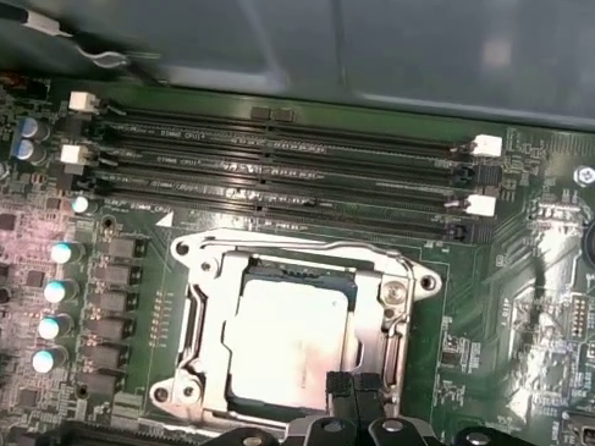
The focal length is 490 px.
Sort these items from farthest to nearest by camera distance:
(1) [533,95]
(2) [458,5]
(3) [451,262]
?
(3) [451,262], (1) [533,95], (2) [458,5]

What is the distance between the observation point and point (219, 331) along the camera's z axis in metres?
0.18

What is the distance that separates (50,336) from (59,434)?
36mm

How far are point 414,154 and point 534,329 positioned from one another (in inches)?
3.03

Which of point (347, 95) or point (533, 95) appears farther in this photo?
point (347, 95)

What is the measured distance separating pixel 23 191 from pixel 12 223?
0.01 metres

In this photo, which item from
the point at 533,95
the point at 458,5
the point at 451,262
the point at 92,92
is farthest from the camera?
the point at 92,92

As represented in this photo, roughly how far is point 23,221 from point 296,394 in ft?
0.42

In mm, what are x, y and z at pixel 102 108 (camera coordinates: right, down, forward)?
(-73, -43, 183)

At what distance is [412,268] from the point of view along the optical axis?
0.580ft

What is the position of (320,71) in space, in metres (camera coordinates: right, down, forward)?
(0.008, -0.050, 0.158)

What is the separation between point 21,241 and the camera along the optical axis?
0.20 meters

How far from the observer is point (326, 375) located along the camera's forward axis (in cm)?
15.9

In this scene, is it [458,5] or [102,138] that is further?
[102,138]

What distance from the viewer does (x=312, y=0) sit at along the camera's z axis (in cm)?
11.3

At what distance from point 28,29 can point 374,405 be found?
0.525 ft

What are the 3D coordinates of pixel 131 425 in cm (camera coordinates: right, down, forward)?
(-6.3, 7.7, 19.0)

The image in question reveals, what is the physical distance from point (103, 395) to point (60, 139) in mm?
103

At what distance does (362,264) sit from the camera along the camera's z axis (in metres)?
0.18

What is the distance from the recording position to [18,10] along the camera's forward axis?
149mm

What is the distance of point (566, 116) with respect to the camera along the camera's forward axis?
16.7 centimetres

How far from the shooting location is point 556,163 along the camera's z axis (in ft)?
0.57

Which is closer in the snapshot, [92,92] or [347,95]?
[347,95]
